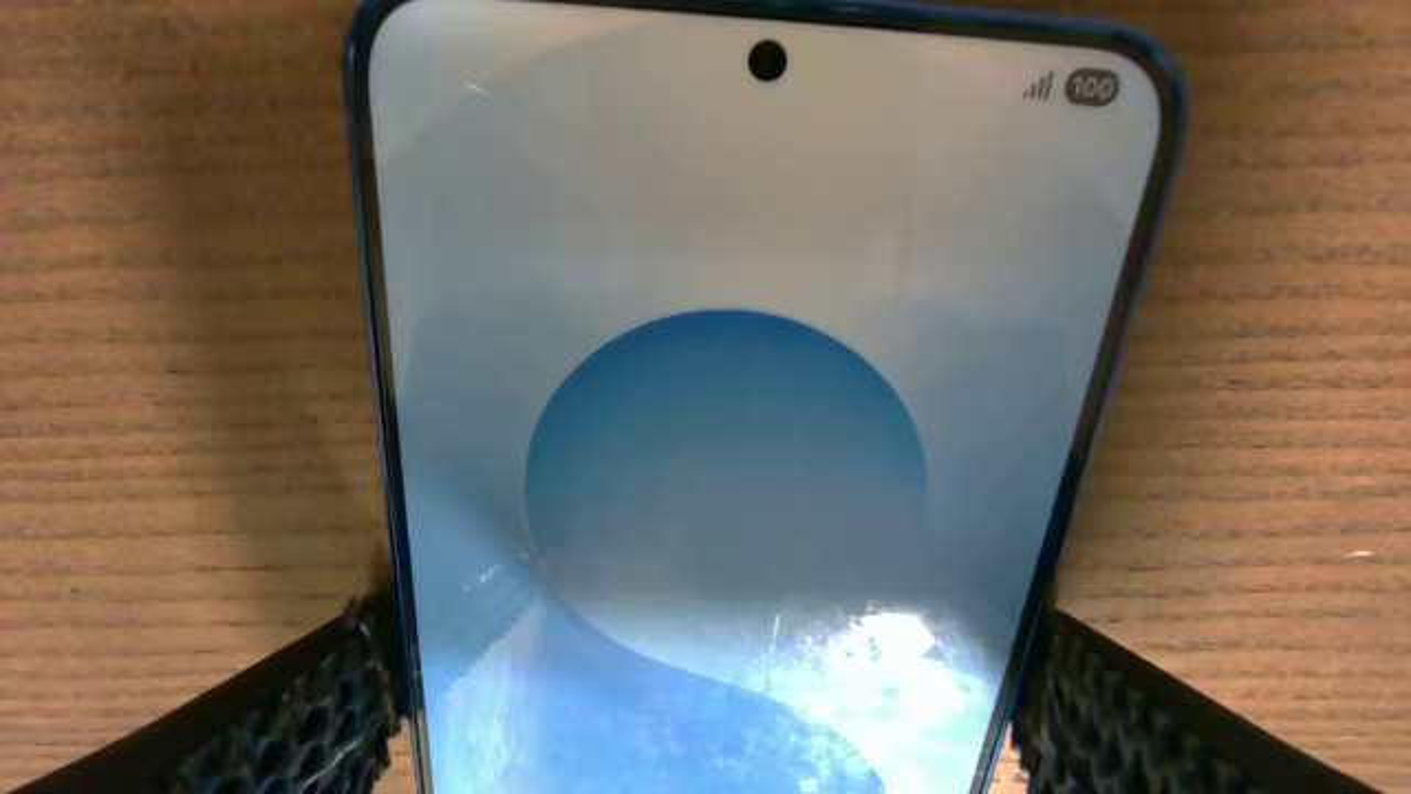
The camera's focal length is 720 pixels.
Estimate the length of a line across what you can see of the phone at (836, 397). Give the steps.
True span: about 8.2 cm
Edges: (378, 397), (1103, 397)
Span in the image = 1103 - 378 = 725 px
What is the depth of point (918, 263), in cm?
7.4
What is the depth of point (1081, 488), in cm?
8.6
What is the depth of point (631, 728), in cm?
9.5
